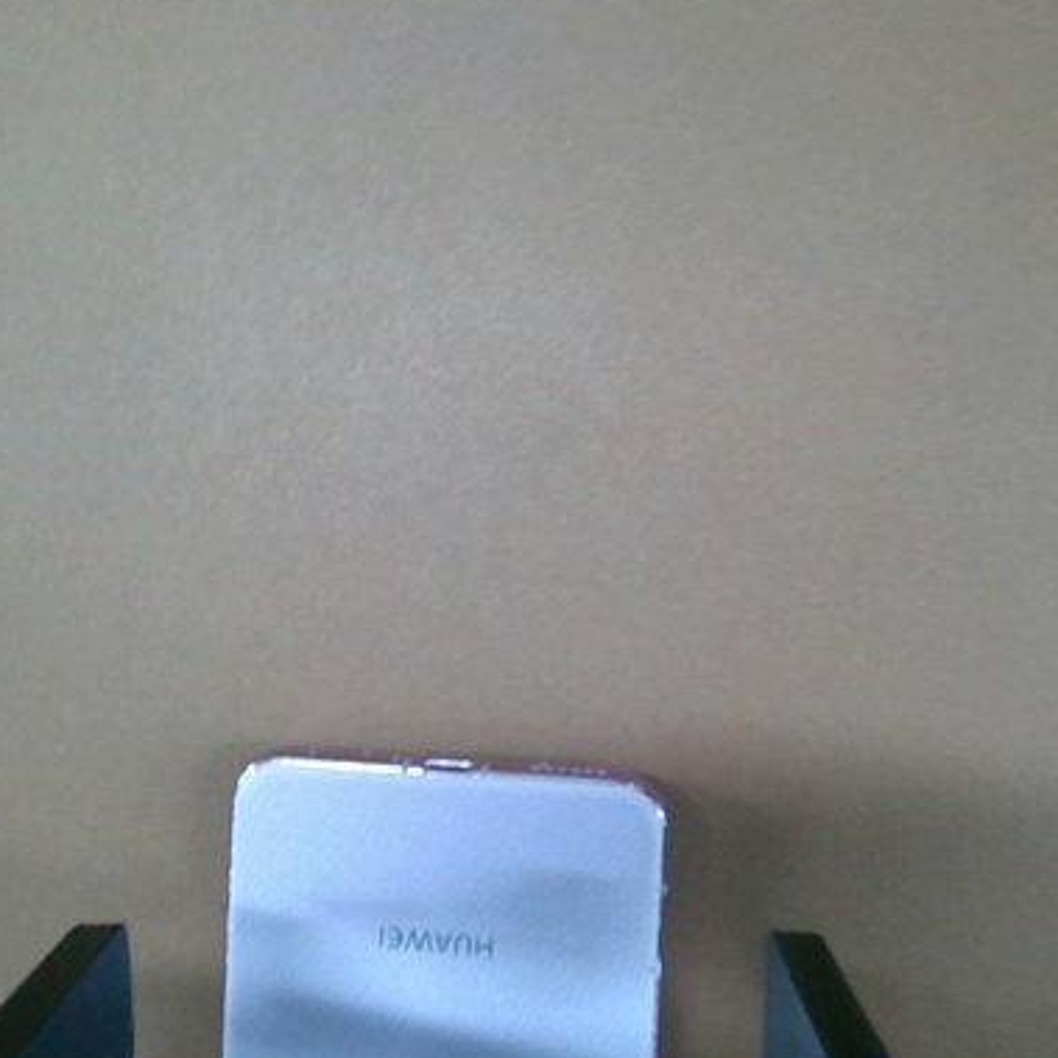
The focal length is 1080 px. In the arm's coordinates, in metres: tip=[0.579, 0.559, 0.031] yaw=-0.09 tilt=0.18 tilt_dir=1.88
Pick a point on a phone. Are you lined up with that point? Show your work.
Phone: pixel (445, 917)
Where the gripper would land: (471, 925)
Gap right in the image ≈ -0.004 m
Gap up in the image ≈ 0.001 m
Image right, in the arm's axes = (cos(yaw), sin(yaw)) = (cos(-0.09), sin(-0.09)) = (0.996, -0.090)
Image up, in the arm's axes = (-sin(yaw), cos(yaw)) = (0.090, 0.996)
Move = gap right × image right + gap up × image up = -0.004 × (0.996, -0.090) + 0.001 × (0.090, 0.996) = (-0.004, 0.001) m
New position = tip + move = (0.579, 0.559) + (-0.004, 0.001) = (0.575, 0.560) m
Distance to move = √((-0.004)² + 0.001²) = 0.004 m
Lined up (within 0.02 m)? 0.004 < 0.02, so yes
